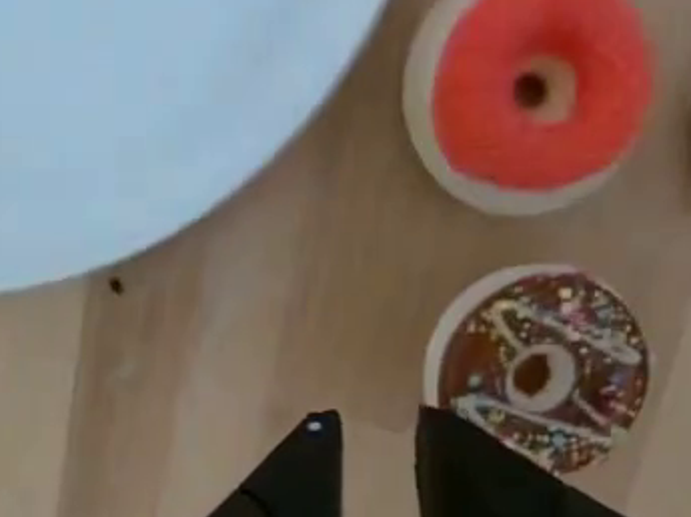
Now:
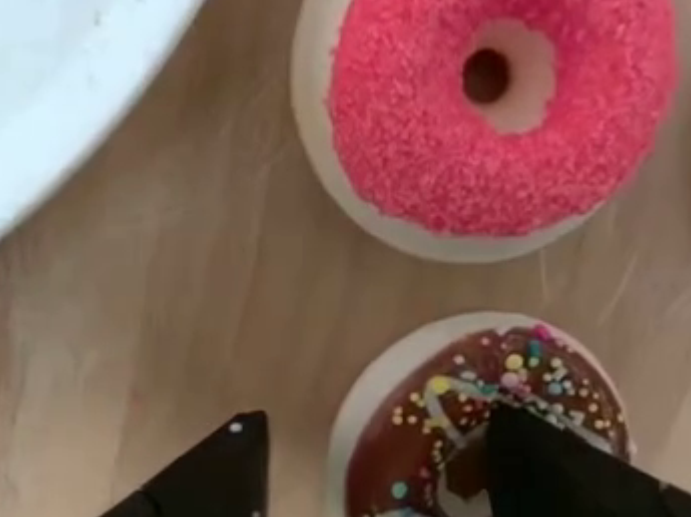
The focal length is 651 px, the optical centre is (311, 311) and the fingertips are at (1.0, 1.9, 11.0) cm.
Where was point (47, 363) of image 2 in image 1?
[228, 304]
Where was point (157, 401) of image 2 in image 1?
[302, 331]
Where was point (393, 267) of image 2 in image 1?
[468, 222]
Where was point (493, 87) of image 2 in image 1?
[535, 96]
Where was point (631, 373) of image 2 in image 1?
[645, 299]
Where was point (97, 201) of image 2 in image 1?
[268, 183]
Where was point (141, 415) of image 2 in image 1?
[290, 342]
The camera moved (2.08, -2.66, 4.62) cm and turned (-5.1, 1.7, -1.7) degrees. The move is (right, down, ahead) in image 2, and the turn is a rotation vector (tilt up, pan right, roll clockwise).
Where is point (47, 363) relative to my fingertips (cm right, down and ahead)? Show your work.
Match in image 1: (228, 304)
Lens distortion: small
Corrected for the turn = (228, 304) rotated by (5.1, -1.7, 1.7) degrees = (209, 243)
Disparity in x = 209 - 47 = 162 px
Pixels from centre = 209 - 311 = -102 px
Depth = (focal length * move right - pixels from centre * move ahead) / disparity = (651 * 2.08 - (-102) * 4.62) / 162 = (1354.08 - (-471.24)) / 162 = 1825.32 / 162 = 11.3 cm
Right of the camera = (x - centre x) * depth / focal length = (47 - 311) * 11.3 / 651 = -4.6 cm
Down from the camera = (y - centre y) * depth / focal length = (363 - 311) * 11.3 / 651 = 0.9 cm
Offset = (right, down, depth) - fingertips = (-4.6, 0.9, 11.3) - (1.0, 1.9, 11.0) = (-5.6, -1.0, 0.3) cm
Is that point where the fingertips would close? no
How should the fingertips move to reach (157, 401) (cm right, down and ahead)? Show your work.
Match in image 1: (302, 331)
Lens distortion: small
Corrected for the turn = (302, 331) rotated by (5.1, -1.7, 1.7) degrees = (283, 272)
Disparity in y = 272 - 401 = -129 px
Pixels from centre = 272 - 311 = -39 px
Depth = (focal length * move down - pixels from centre * move ahead) / disparity = (651 * (-2.66) - (-39) * 4.62) / (-129) = (-1731.66 - (-180.18)) / (-129) = -1551.48 / (-129) = 12.0 cm
Right of the camera = (x - centre x) * depth / focal length = (157 - 311) * 12.0 / 651 = -2.8 cm
Down from the camera = (y - centre y) * depth / focal length = (401 - 311) * 12.0 / 651 = 1.7 cm
Offset = (right, down, depth) - fingertips = (-2.8, 1.7, 12.0) - (1.0, 1.9, 11.0) = (-3.8, -0.2, 1.0) cm
Is that point where the fingertips would close? maybe
